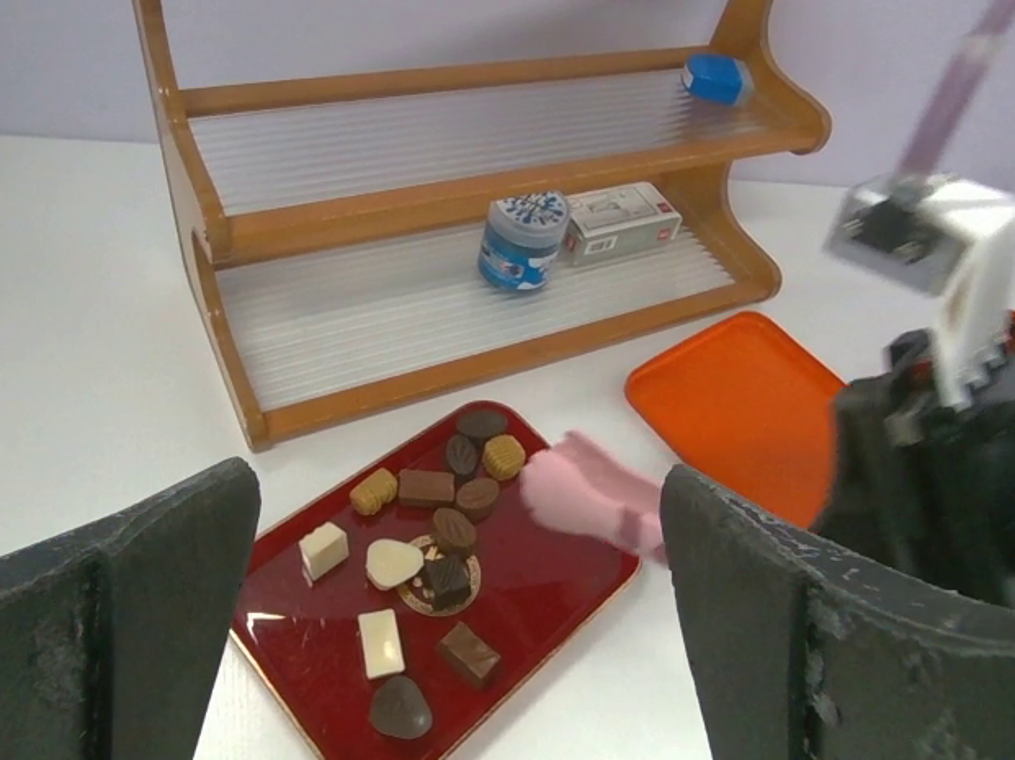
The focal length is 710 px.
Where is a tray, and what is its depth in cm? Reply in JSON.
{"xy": [551, 574], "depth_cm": 46.1}
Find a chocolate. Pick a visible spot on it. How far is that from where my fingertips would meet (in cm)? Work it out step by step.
Where the fingertips would meet: at (455, 474), depth ≈ 14.9 cm
Chocolate: at (474, 661), depth ≈ 40.4 cm
Forward = object depth - fingertip depth = 40.4 - 14.9 = 25.5 cm
Right of the fingertips ≈ 0.0 cm
Down from the fingertips ≈ 13.7 cm
Straight-line distance = sqrt(forward^2 + right^2 + down^2) = sqrt(25.5^2 + 0.0^2 + 13.7^2) = 28.9 cm
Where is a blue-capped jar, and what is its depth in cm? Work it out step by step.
Pixel: (528, 219)
Edges: (486, 229), (559, 246)
Apparent size = sqrt((559 - 486)^2 + (246 - 229)^2) = 75 px
Actual size ≈ 6.0 cm
Depth = focal length * actual size / apparent size = 710 * 6.0 / 75 = 56.8 cm
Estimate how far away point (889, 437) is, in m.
0.211
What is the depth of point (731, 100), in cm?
57.6
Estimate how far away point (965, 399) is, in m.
0.208
